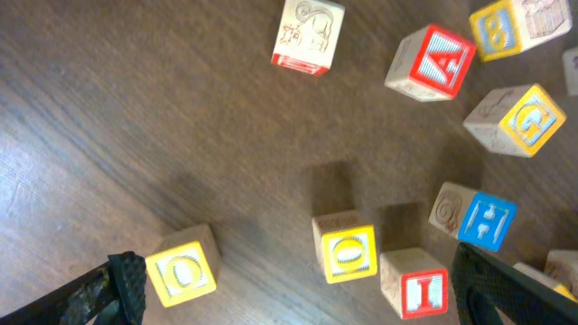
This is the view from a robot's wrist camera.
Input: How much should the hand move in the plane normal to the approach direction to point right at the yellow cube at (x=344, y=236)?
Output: Right 3.2 cm; down 3.7 cm
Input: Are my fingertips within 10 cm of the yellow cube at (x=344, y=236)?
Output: Yes
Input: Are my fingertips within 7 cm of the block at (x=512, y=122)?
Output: No
